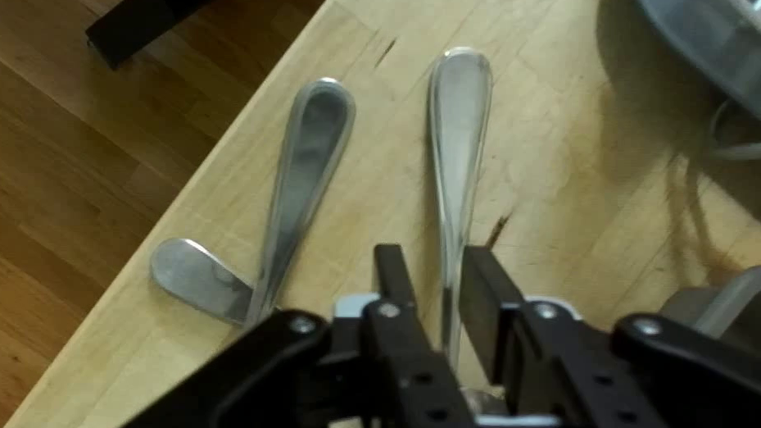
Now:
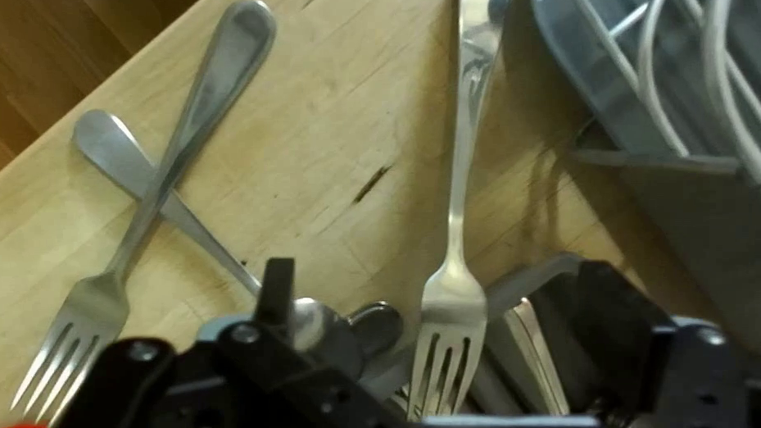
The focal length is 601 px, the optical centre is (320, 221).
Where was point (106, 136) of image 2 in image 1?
[187, 264]
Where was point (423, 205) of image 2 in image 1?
[555, 249]
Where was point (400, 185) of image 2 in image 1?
[525, 233]
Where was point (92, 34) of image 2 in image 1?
[90, 145]
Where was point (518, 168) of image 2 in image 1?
[650, 182]
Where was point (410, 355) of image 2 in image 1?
out of view
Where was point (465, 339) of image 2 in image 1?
hidden
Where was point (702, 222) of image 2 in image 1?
out of view
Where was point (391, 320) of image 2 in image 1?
hidden
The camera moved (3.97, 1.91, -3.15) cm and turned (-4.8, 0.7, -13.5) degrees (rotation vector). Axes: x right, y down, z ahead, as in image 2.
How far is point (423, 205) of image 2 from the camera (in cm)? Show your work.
In image 1: (555, 249)
Lens distortion: small
Corrected for the turn = (555, 249) rotated by (4.8, -0.7, 13.5) degrees = (539, 252)
Parallax in x = 539 - 423 = 116 px
Pixels from centre = 539 - 320 = 219 px
Depth = (focal length * move right - pixels from centre * move ahead) / parallax = (601 * 3.97 - 219 * (-3.15)) / 116 = (2385.97 - (-689.85)) / 116 = 3075.82 / 116 = 26.5 cm
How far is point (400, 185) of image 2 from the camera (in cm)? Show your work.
In image 1: (525, 233)
Lens distortion: small
Corrected for the turn = (525, 233) rotated by (4.8, -0.7, 13.5) degrees = (514, 230)
Parallax in x = 514 - 400 = 114 px
Pixels from centre = 514 - 320 = 194 px
Depth = (focal length * move right - pixels from centre * move ahead) / parallax = (601 * 3.97 - 194 * (-3.15)) / 114 = (2385.97 - (-611.1)) / 114 = 2997.07 / 114 = 26.3 cm
